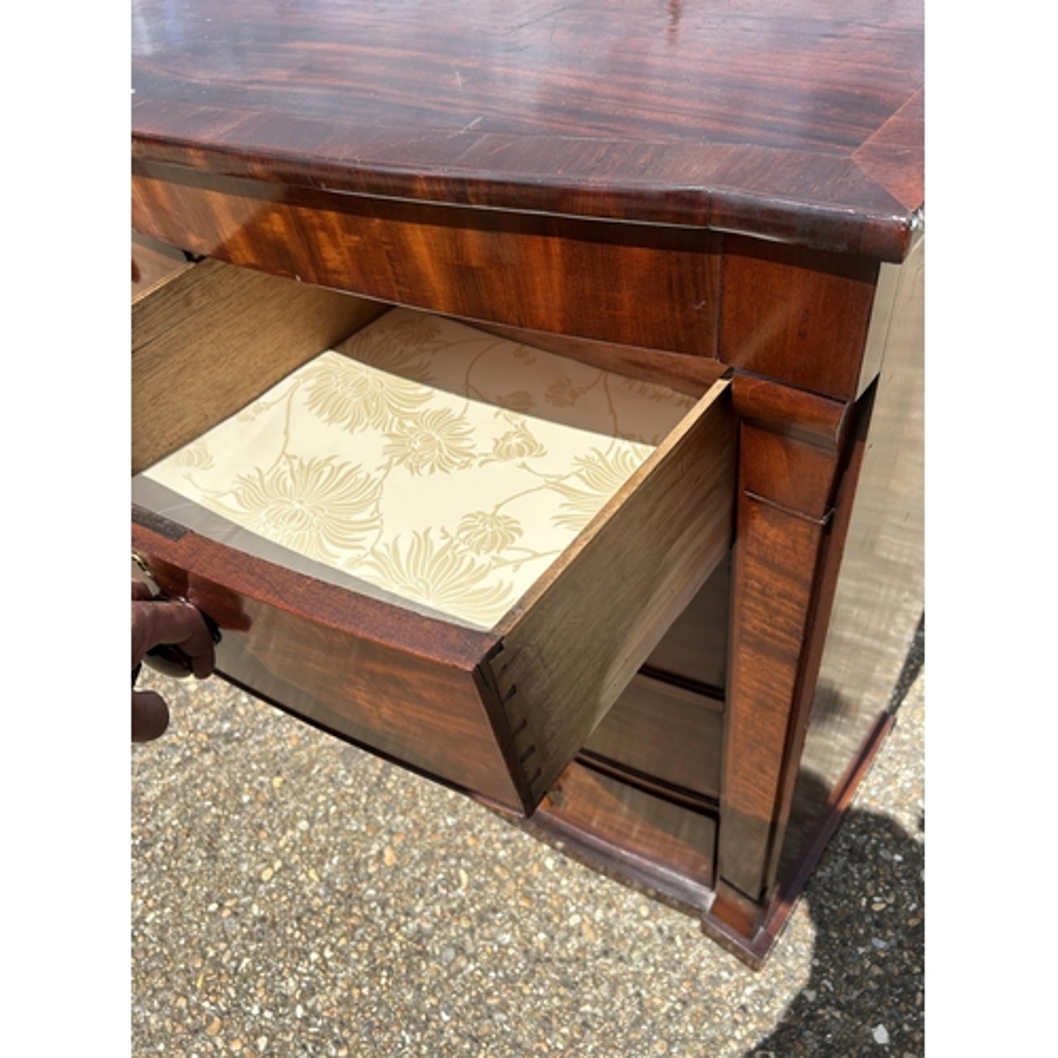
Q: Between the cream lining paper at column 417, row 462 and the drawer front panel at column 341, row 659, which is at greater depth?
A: the cream lining paper
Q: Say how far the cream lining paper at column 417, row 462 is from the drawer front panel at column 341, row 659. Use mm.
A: 338 mm
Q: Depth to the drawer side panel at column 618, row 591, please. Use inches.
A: 44.2 in
